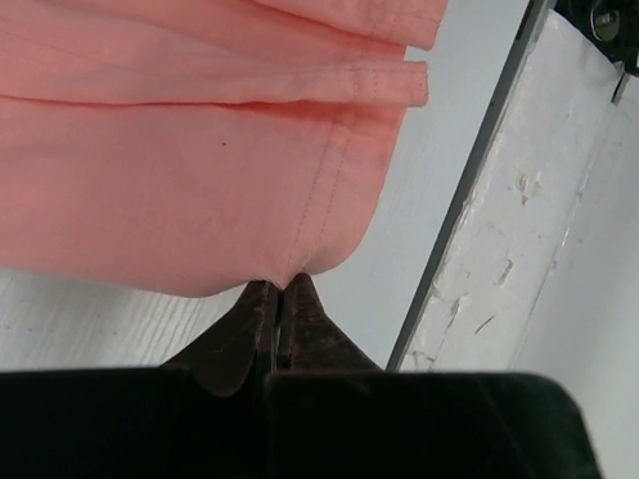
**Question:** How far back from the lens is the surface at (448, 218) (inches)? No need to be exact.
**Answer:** Around 12 inches.

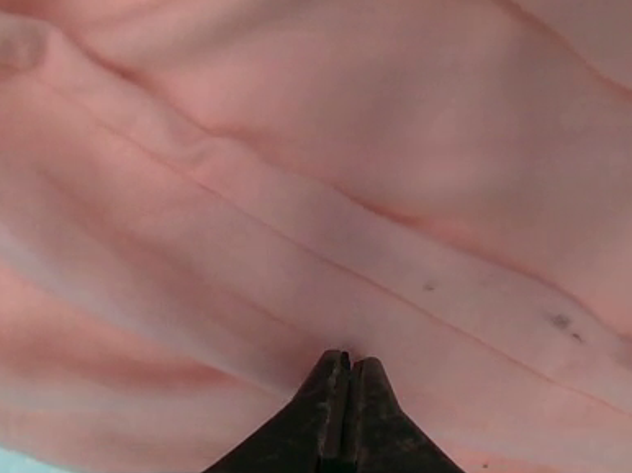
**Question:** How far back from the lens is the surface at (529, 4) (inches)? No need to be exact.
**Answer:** Around 5 inches.

